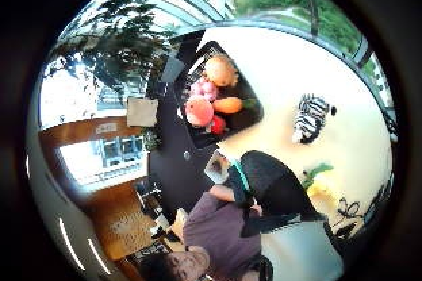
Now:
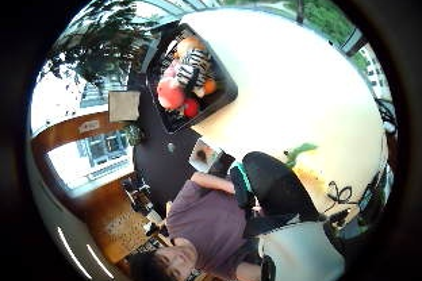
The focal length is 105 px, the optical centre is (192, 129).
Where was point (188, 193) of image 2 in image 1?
[206, 205]
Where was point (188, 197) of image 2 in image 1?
[206, 208]
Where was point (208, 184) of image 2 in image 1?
[225, 196]
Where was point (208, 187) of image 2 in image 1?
[225, 199]
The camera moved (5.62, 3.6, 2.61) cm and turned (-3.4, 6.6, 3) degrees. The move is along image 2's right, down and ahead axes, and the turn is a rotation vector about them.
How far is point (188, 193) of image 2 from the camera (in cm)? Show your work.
Same point in image 1: (206, 205)
Lens distortion: too large to triangulate
Depth ~ 47.0 cm
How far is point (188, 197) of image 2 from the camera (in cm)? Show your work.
Same point in image 1: (206, 208)
Lens distortion: too large to triangulate
Depth ~ 45.9 cm
